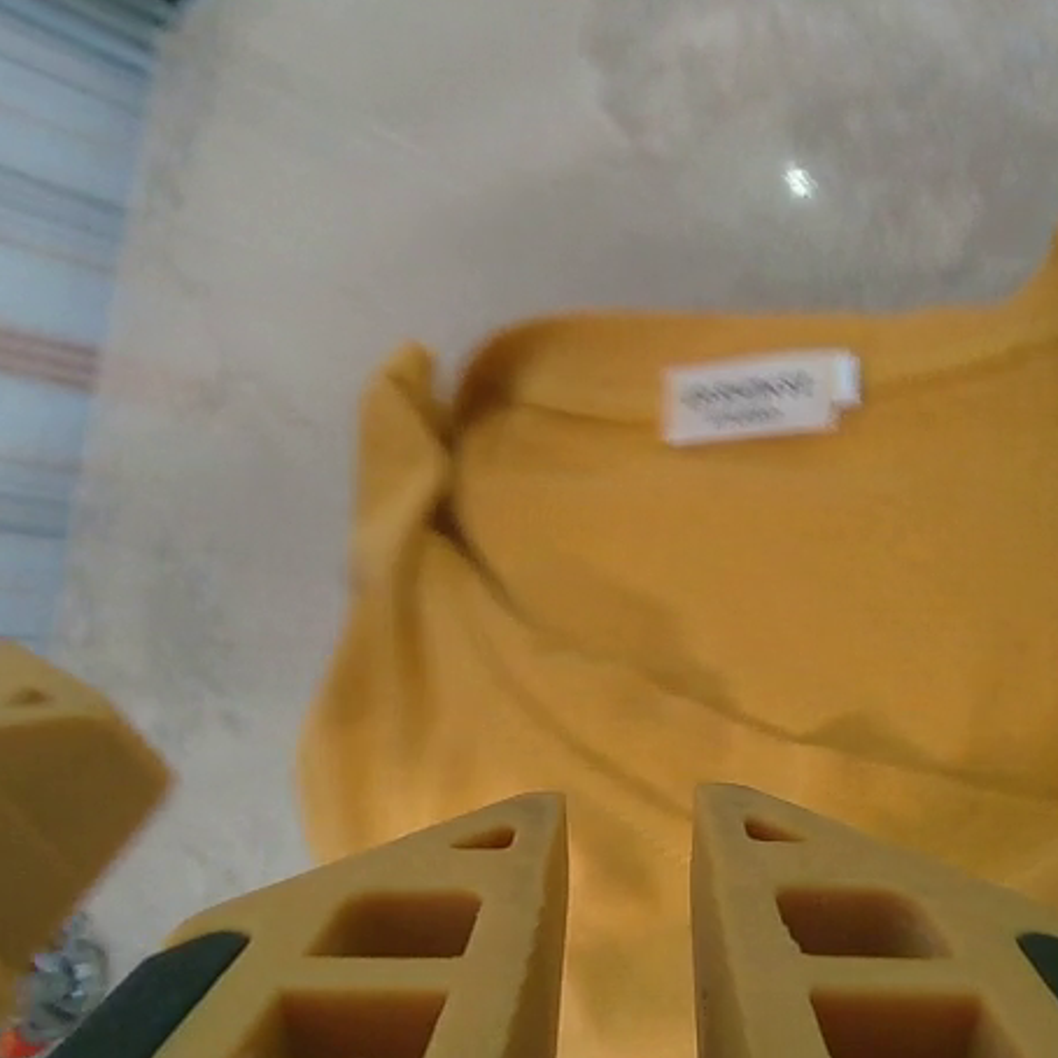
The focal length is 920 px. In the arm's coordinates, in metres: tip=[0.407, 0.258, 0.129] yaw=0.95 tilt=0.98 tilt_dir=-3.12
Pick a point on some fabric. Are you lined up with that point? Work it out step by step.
Fabric: pixel (1033, 623)
Going straight down, the gripper lands at: (993, 794)
Error right in the picture: about 0.010 m
Error up in the picture: about 0.029 m
Picture right, in the arm's axes = (cos(yaw), sin(yaw)) = (cos(0.95), sin(0.95)) = (0.582, 0.813)
Picture up, in the arm's axes = (-sin(yaw), cos(yaw)) = (-0.813, 0.582)
Move = error right * picture right + error up * picture up = 0.010 * (0.582, 0.813) + 0.029 * (-0.813, 0.582) = (-0.018, 0.025) m
New position = tip + move = (0.407, 0.258) + (-0.018, 0.025) = (0.389, 0.283) m
Length of the move = sqrt((-0.018)^2 + 0.025^2) = 0.031 m
Lined up (within 0.02 m)? 0.031 >= 0.02, so no
